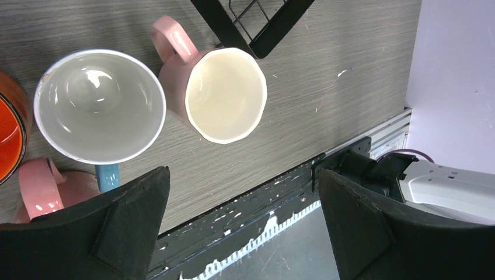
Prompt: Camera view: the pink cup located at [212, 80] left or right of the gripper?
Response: I'm going with left.

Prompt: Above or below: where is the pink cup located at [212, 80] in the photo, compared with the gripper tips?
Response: In the photo, the pink cup located at [212, 80] is above the gripper tips.

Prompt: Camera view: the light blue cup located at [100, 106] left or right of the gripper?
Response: I'm going with left.

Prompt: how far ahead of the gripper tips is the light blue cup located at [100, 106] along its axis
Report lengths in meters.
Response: I'd say 0.110m.

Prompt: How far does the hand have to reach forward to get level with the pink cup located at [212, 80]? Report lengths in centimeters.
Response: Estimated 16.1cm.

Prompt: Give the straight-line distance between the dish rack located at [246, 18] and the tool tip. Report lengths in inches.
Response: It measures 9.2in.

